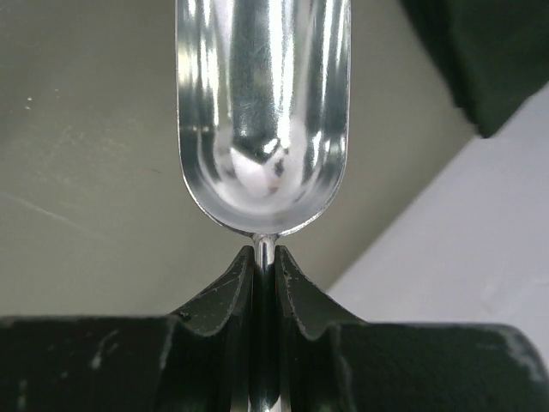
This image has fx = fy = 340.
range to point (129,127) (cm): 22.3
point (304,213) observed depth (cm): 13.4
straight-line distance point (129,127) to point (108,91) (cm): 2.5
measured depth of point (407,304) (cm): 38.0
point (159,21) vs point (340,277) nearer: point (159,21)
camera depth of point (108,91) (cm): 20.7
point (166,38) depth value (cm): 20.6
